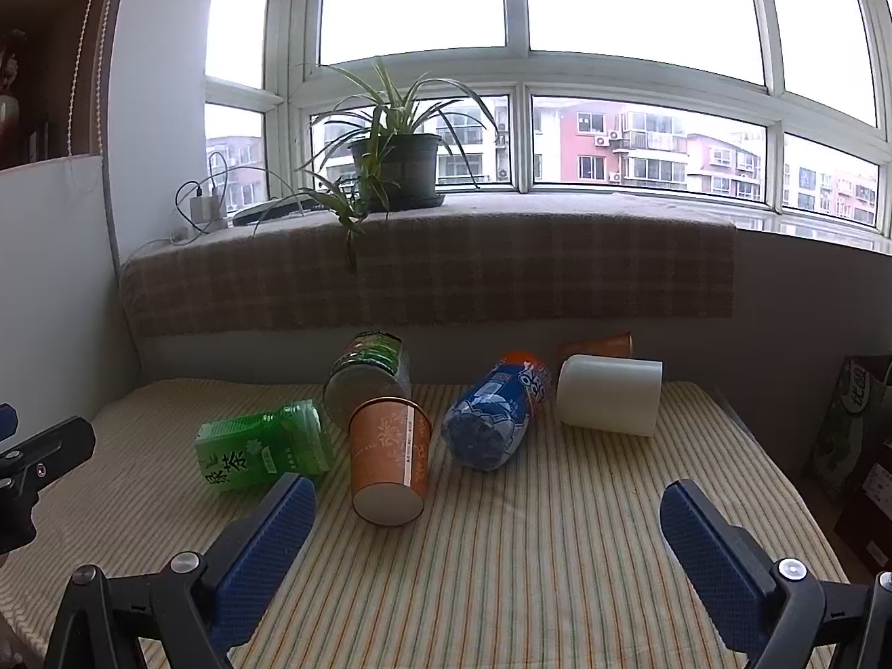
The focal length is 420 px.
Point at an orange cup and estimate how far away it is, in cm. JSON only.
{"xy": [388, 429], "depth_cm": 30.5}
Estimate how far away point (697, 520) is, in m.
0.081
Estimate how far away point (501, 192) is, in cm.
119.2
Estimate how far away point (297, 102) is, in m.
1.038
